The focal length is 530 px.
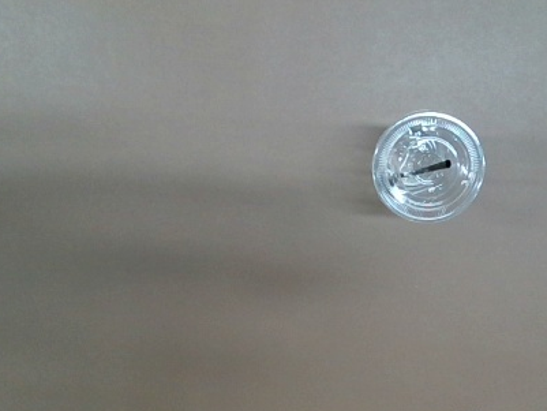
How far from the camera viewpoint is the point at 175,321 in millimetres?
677

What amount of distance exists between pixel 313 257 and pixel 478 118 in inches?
9.78

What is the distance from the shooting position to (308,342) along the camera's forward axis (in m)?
0.651

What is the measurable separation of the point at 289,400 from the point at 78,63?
48.1 centimetres

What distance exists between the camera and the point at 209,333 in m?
0.672

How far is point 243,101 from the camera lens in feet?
2.024

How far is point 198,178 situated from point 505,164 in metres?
0.356

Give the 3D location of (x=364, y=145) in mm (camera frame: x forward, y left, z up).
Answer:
(600, -105, 68)

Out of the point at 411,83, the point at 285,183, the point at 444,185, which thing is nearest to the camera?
the point at 444,185

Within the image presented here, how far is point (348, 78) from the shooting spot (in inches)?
23.28

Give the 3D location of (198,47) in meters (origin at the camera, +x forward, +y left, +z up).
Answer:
(0.616, 0.083, 0.178)

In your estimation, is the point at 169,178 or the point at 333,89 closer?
the point at 333,89

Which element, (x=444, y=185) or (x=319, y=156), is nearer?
(x=444, y=185)

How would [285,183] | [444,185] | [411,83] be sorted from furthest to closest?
[285,183] > [411,83] > [444,185]

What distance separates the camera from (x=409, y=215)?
1.525ft

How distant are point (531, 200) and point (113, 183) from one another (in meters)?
0.492

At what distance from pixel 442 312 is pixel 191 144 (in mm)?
359

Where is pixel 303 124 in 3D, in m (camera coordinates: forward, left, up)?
(0.608, -0.035, 0.091)

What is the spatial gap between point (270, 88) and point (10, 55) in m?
0.308

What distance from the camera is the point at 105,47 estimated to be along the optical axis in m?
0.635

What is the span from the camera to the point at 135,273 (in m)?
0.676

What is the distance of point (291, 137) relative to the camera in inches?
24.15

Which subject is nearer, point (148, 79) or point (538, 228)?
point (538, 228)
